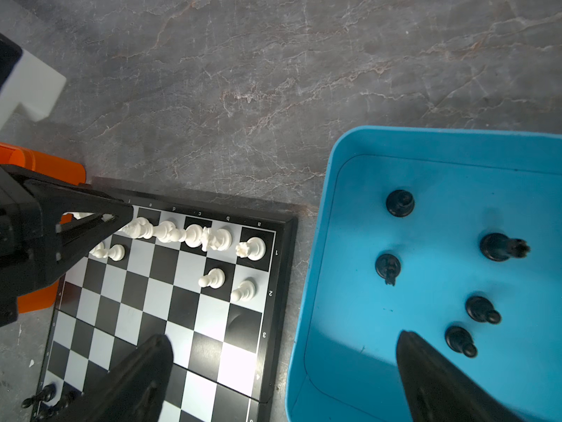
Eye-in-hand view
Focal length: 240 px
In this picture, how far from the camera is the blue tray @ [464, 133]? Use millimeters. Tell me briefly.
The camera sees the blue tray @ [464, 133] at a depth of 126 millimeters.
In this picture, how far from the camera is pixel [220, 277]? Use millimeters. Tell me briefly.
The camera sees pixel [220, 277] at a depth of 207 millimeters.
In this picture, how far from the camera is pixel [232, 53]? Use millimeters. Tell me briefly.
The camera sees pixel [232, 53] at a depth of 254 millimeters.
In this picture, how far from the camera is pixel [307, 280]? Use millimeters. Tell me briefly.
The camera sees pixel [307, 280] at a depth of 147 millimeters.
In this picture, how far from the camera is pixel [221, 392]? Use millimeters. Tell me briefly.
The camera sees pixel [221, 392] at a depth of 201 millimeters.
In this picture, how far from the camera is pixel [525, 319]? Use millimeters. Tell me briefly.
The camera sees pixel [525, 319] at a depth of 152 millimeters.
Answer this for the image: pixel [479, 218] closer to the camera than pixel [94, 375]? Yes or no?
yes
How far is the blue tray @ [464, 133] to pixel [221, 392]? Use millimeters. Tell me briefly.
A straight line from the blue tray @ [464, 133] to pixel [221, 392] would be 248 millimeters long.
